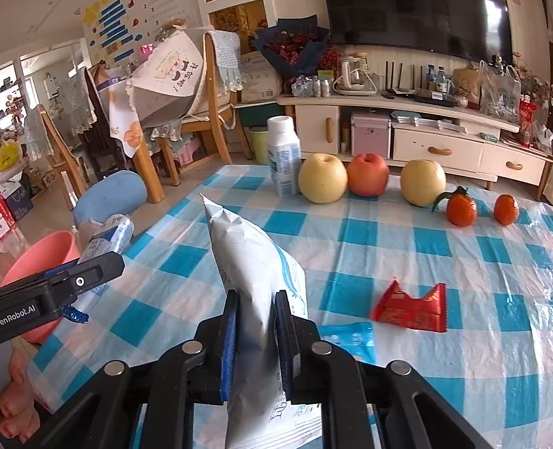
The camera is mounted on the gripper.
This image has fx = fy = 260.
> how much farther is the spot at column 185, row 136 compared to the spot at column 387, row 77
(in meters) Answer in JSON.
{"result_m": 0.38}
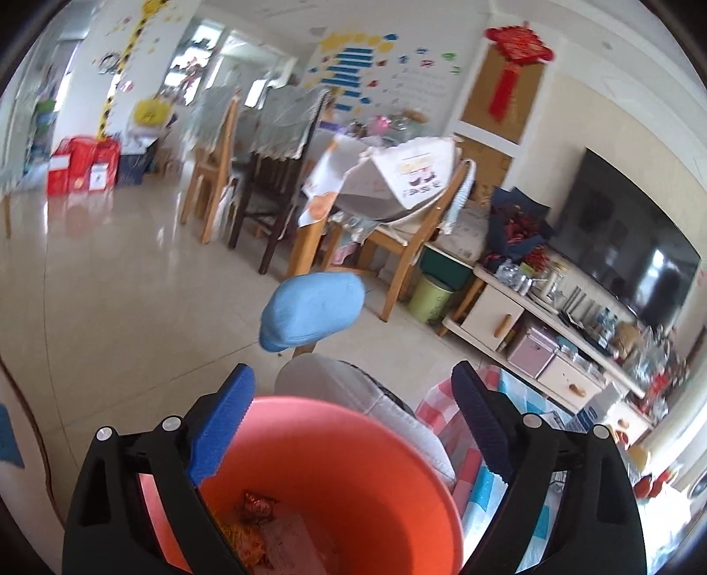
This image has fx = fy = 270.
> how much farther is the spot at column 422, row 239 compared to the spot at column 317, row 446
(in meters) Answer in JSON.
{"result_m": 1.03}
